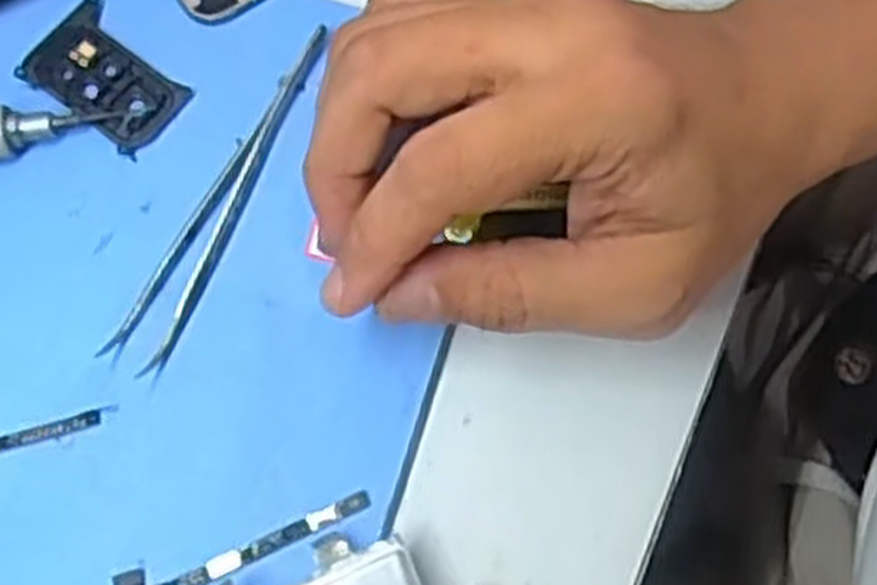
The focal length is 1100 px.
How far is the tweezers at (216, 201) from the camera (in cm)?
31.9
